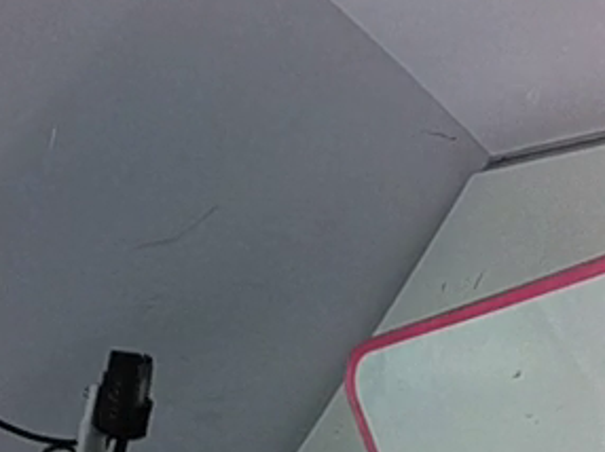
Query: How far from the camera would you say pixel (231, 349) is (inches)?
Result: Approx. 33.7 inches
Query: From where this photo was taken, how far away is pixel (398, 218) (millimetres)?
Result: Approx. 965 millimetres
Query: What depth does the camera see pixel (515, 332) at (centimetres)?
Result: Approx. 25.7 centimetres
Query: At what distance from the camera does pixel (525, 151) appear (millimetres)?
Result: Approx. 960 millimetres
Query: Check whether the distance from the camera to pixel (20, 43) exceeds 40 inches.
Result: No
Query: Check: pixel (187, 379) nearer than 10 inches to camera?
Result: No
